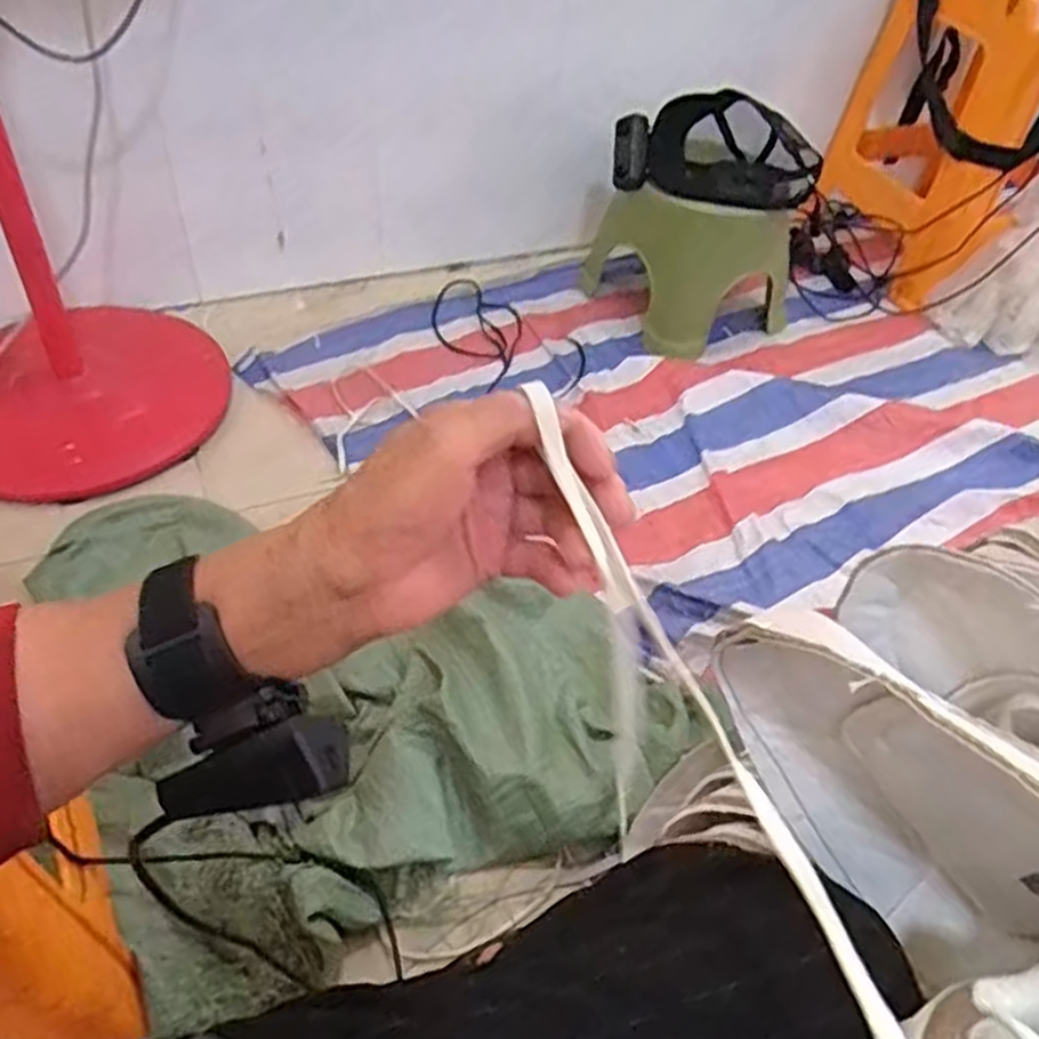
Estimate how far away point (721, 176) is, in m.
1.34
